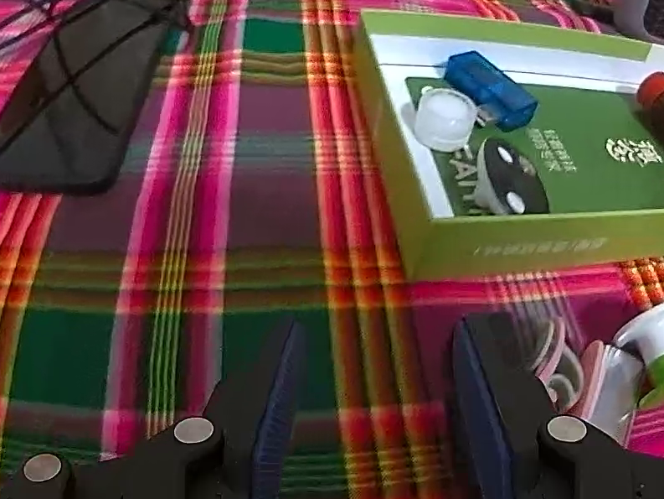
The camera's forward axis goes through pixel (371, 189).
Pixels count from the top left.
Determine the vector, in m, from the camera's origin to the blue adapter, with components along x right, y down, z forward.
0.062, -0.056, 0.258
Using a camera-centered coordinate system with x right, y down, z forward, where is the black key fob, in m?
0.057, -0.008, 0.202
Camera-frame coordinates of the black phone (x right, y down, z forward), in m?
-0.143, -0.044, 0.216
